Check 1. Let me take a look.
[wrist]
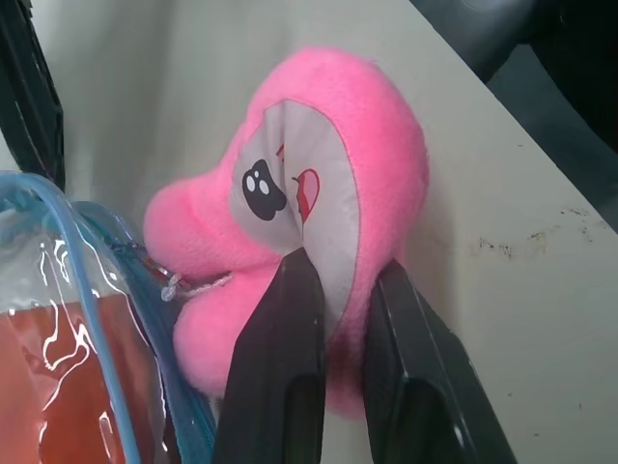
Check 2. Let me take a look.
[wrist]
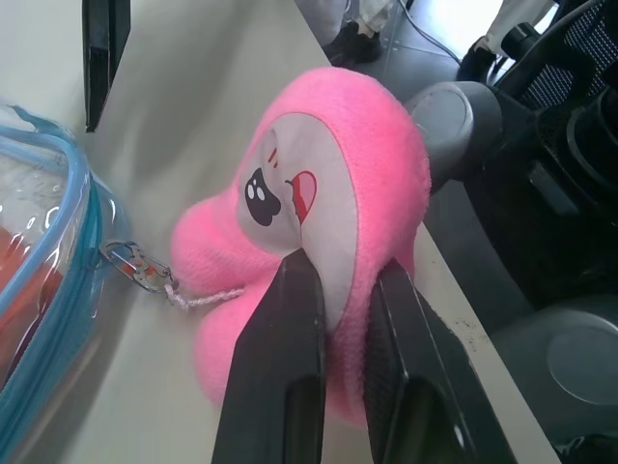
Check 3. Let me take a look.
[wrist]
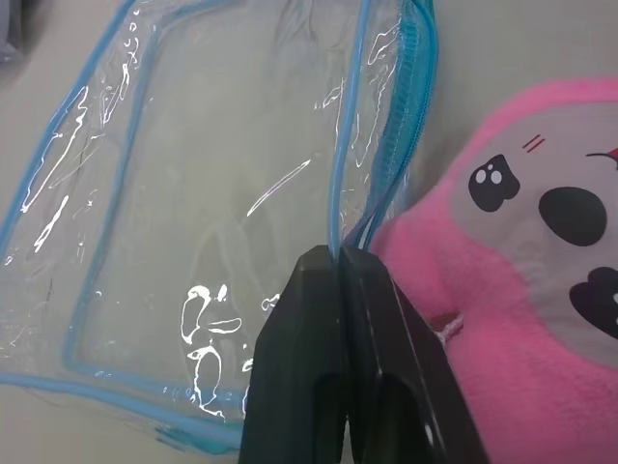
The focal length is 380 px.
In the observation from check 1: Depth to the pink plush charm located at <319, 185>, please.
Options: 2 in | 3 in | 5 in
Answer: 3 in
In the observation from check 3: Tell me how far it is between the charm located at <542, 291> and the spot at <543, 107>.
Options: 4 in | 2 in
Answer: 2 in
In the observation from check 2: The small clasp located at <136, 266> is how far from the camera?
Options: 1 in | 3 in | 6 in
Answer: 6 in
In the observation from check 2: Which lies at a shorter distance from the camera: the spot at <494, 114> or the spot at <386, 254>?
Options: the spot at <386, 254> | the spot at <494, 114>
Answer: the spot at <386, 254>
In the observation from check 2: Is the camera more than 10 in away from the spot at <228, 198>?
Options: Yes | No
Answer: No
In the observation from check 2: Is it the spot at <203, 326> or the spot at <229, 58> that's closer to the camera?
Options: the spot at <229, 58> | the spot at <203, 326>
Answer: the spot at <203, 326>
